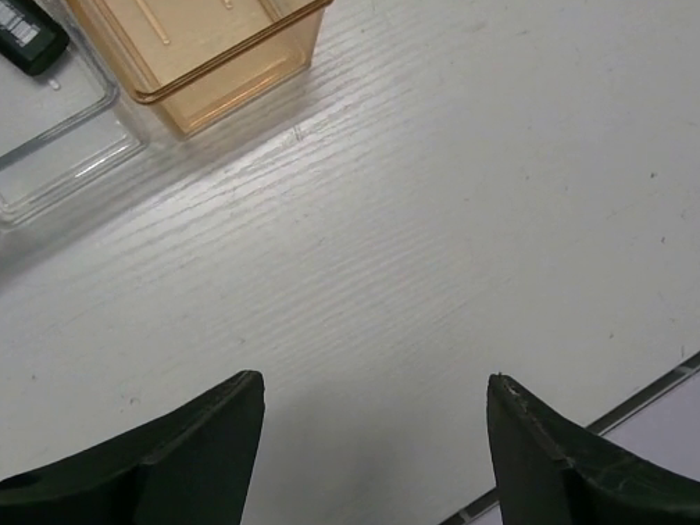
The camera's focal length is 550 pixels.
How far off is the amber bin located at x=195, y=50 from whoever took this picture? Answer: In this image, the depth of the amber bin is roughly 23.9 centimetres.
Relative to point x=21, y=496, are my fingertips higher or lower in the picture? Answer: In the picture, the fingertips appear higher than point x=21, y=496.
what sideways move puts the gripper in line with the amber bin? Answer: The lateral move that lines the hand up with the amber bin is 8.3 centimetres to the left.
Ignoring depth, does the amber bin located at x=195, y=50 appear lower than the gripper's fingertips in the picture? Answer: No.
